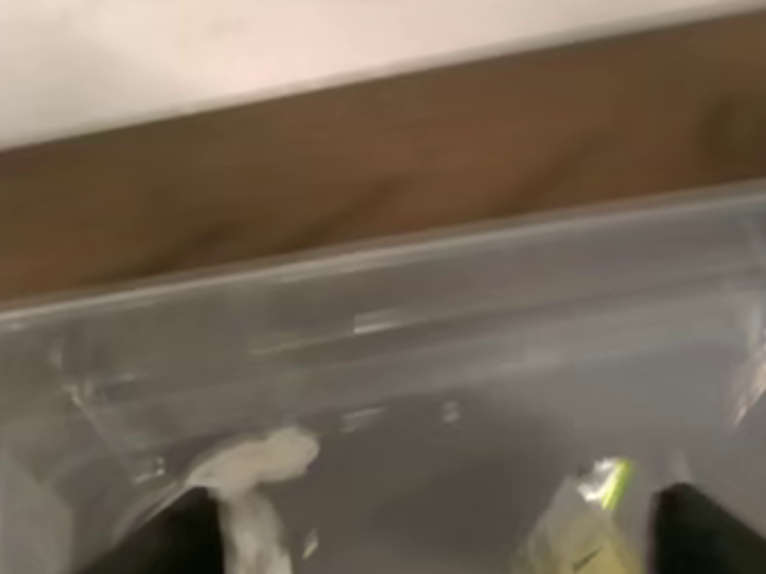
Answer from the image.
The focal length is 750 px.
the white scrap at pixel (x=257, y=536) L/R - Left.
gripper advance to level with the white scrap at pixel (x=257, y=536) - 10.9 centimetres.
